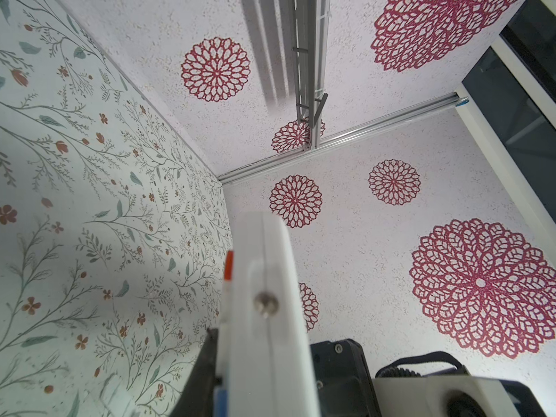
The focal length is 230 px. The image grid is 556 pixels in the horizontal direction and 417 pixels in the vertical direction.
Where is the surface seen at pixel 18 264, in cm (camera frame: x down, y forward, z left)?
(4.7, 17.8, 22.9)

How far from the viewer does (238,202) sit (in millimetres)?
973

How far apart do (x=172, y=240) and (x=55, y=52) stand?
1.050 feet

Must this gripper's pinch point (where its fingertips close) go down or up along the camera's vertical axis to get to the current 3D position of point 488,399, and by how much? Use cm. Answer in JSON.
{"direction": "down", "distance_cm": 3.6}

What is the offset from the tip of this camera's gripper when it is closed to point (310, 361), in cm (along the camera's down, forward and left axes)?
(-2.3, -4.8, -1.9)

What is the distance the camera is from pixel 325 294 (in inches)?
33.48

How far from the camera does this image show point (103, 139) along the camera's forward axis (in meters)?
0.327

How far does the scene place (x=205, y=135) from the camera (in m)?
0.736

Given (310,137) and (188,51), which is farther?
(310,137)

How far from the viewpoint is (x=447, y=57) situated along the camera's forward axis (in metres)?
0.760

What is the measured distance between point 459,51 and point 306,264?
76.8cm

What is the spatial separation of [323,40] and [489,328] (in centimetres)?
87.4

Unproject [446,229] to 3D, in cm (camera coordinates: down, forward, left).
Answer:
(6.3, 83.7, -54.1)

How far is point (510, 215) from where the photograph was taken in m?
0.808

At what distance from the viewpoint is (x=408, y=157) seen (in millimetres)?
909

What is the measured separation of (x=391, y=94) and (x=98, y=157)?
871 mm

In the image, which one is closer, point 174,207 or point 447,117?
point 174,207

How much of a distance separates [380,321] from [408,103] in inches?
28.42

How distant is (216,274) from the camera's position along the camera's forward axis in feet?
2.074

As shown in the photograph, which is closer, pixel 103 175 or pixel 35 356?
pixel 35 356

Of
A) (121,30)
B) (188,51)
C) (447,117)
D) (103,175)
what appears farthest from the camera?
(447,117)

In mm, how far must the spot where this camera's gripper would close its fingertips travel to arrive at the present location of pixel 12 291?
225

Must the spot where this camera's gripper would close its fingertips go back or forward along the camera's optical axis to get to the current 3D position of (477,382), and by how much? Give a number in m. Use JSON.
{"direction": "forward", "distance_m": 0.038}

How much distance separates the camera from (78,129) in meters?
0.282

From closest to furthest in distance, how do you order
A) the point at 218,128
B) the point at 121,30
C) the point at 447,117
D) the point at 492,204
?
the point at 121,30 → the point at 218,128 → the point at 492,204 → the point at 447,117

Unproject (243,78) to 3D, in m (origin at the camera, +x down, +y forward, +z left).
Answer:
(-0.318, 0.598, 0.094)

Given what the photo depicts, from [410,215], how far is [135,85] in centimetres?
89.6
